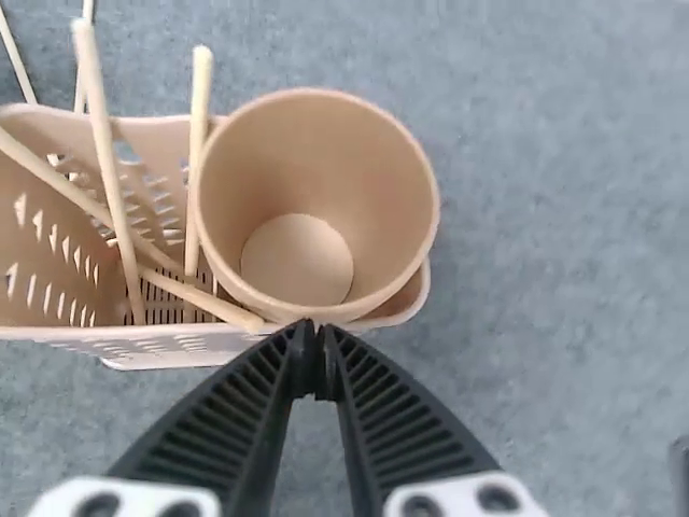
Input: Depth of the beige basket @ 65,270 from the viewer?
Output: About 21.5 centimetres.
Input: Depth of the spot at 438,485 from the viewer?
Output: About 7.8 centimetres.
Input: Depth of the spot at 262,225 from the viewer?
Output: About 21.8 centimetres.
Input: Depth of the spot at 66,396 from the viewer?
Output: About 28.2 centimetres.
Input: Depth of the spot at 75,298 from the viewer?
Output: About 22.7 centimetres.
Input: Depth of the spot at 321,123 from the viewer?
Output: About 17.0 centimetres.
